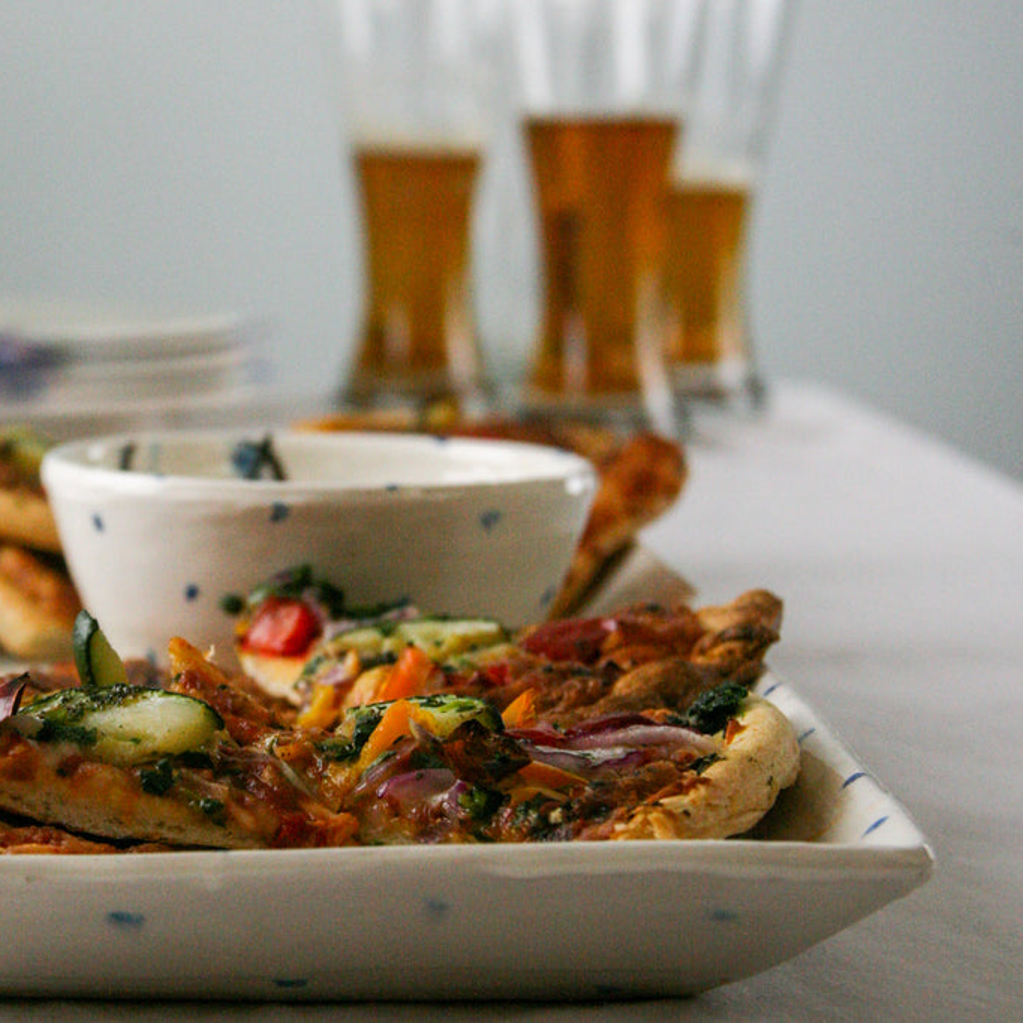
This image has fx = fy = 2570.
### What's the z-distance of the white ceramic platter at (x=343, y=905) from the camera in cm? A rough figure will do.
38 centimetres

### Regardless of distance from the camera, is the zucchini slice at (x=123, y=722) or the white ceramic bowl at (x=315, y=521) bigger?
the white ceramic bowl

